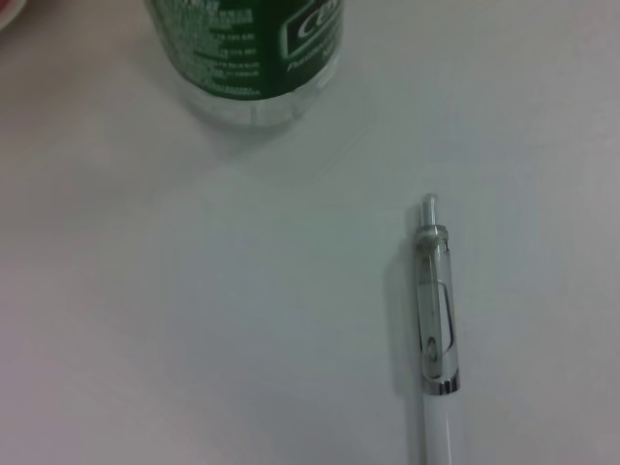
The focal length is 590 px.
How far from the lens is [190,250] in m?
0.203

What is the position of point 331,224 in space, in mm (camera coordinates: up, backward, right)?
(4, -205, 10)

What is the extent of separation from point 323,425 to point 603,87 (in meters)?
0.156

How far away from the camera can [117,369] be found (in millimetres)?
194

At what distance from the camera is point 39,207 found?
0.207 meters

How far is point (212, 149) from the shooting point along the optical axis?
0.212 m

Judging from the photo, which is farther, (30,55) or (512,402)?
(30,55)

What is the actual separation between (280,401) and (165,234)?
0.225 ft

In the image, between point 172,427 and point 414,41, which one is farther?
point 414,41

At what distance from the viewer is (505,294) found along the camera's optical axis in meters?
0.199

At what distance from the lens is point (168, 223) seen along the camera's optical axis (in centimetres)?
20.6

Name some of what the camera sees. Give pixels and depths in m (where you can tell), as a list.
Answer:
- bottle [254, 48]: 0.157 m
- clear-and-white pen [435, 301]

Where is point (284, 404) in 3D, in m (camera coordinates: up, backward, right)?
(-0.055, -0.191, -0.006)

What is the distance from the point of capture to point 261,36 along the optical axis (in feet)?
0.500

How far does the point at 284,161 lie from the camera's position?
0.211 meters

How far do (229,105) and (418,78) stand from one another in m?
0.074

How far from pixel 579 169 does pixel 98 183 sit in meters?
0.169
